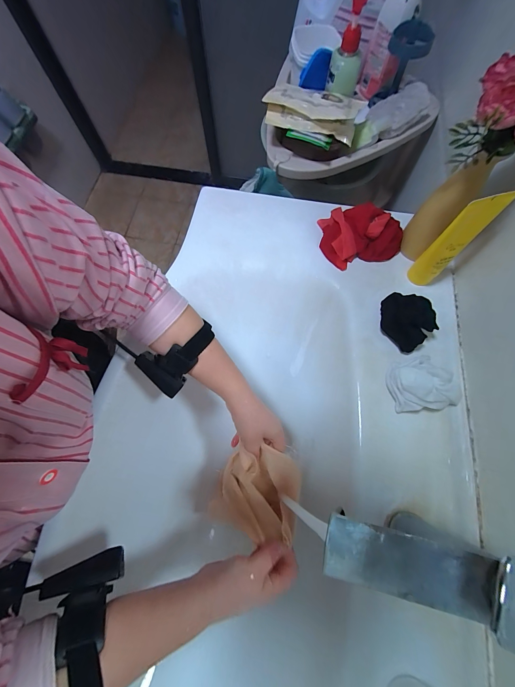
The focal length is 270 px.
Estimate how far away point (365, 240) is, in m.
0.41
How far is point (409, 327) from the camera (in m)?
0.37
